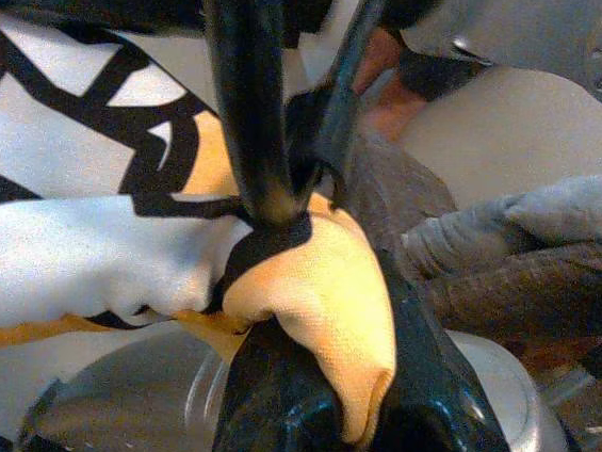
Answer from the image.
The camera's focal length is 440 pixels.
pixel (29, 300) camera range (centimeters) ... 7
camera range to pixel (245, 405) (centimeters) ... 6
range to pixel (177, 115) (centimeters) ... 10
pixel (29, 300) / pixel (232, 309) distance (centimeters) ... 4
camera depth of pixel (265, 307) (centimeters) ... 6
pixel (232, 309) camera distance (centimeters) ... 7
